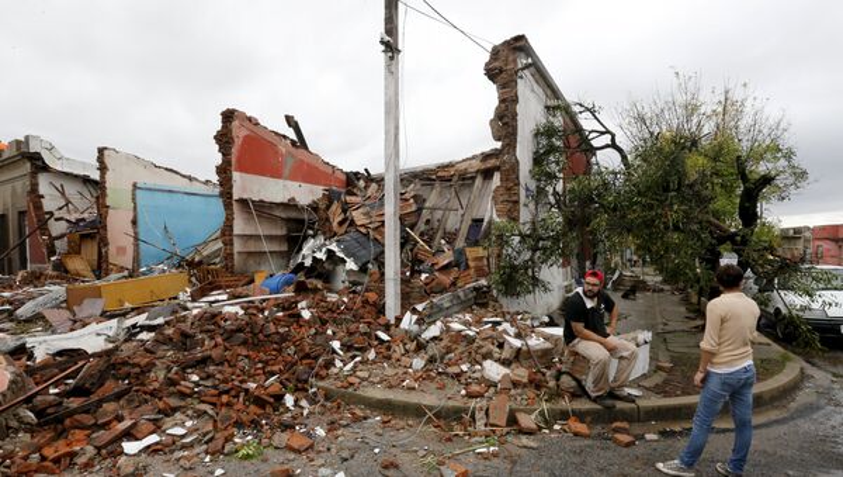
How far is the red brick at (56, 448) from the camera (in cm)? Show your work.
Opposite edges: (42, 457), (72, 443)
True span: about 27.7 cm
Span in the image = sqrt((72 - 42)^2 + (457 - 443)^2) = 33 px
Focal length: about 440 px
Distance = focal length * true span / span in the image = 440 * 27.7 / 33 = 369.3 cm
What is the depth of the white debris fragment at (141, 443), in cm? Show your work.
Opposite edges: (122, 448), (161, 438)
True span: about 36.0 cm
Span in the image = sqrt((161 - 122)^2 + (448 - 438)^2) = 40 px
Distance = focal length * true span / span in the image = 440 * 36.0 / 40 = 396.0 cm
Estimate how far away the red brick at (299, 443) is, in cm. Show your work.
Opposite edges: (286, 442), (314, 442)
True span: about 25.3 cm
Span in the image = 314 - 286 = 28 px
Distance = focal length * true span / span in the image = 440 * 25.3 / 28 = 397.6 cm
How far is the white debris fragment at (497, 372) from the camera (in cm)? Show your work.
Opposite edges: (482, 361), (508, 374)
True span: about 33.7 cm
Span in the image = sqrt((508 - 482)^2 + (374 - 361)^2) = 29 px
Distance = focal length * true span / span in the image = 440 * 33.7 / 29 = 511.3 cm
